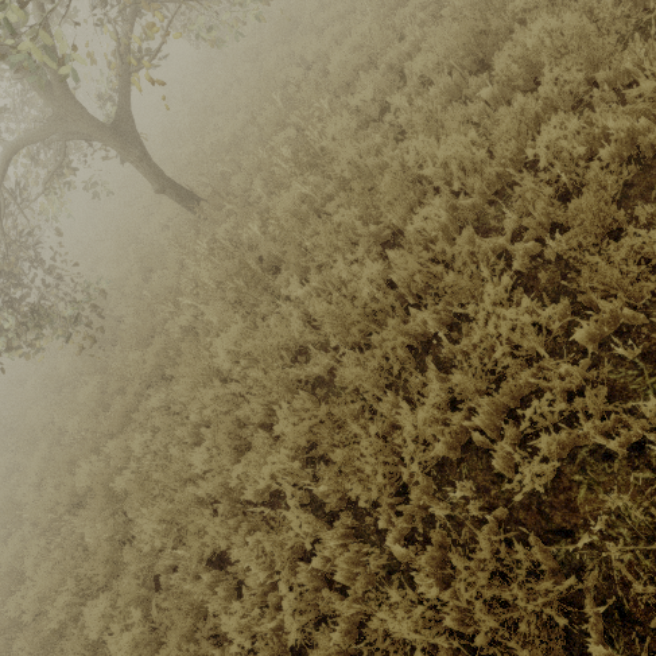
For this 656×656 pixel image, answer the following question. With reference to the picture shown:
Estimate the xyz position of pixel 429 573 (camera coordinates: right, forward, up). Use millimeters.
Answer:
(750, 3291, -1836)

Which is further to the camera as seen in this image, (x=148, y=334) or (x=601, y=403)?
(x=148, y=334)

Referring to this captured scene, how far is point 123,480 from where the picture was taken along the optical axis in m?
6.69

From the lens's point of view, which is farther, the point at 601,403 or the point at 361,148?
the point at 361,148

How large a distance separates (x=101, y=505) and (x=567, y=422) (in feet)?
22.5

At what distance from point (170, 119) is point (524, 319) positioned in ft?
54.2

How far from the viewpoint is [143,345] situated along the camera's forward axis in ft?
29.8

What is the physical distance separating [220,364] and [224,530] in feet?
7.35

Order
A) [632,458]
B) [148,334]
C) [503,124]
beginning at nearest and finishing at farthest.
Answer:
[632,458] < [503,124] < [148,334]

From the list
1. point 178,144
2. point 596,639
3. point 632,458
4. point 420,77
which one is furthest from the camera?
point 178,144

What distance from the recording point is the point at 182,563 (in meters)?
5.57

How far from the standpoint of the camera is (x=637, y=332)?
3294 millimetres

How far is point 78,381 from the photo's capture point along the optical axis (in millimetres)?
11197

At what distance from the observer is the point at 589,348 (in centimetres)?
334

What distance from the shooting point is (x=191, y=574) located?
17.1ft

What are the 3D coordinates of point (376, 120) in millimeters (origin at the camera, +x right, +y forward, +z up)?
(763, 6891, 3333)

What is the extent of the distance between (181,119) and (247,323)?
10916mm

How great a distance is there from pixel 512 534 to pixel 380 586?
3.88ft

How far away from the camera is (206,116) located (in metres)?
11.9

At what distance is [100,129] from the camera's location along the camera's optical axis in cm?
763

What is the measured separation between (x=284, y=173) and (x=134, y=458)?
17.6 ft

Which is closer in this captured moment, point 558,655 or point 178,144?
point 558,655

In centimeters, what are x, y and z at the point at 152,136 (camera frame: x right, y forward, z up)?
(-687, 1649, 748)
